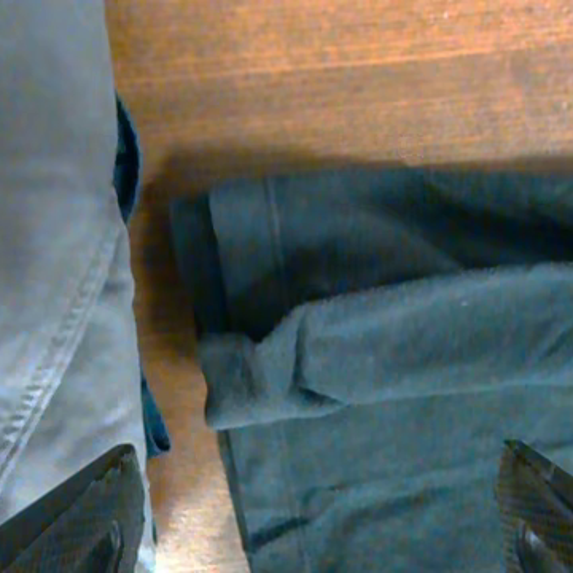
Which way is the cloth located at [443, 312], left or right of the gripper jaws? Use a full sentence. To line up with the cloth located at [443, 312], the gripper must shift right.
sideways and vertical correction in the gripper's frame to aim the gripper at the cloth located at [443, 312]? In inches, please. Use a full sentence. The gripper should go 1.8 in to the right and 0.9 in down.
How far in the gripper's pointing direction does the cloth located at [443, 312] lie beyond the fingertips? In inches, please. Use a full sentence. The along-axis distance from the fingertips to the cloth located at [443, 312] works out to 4.1 in.
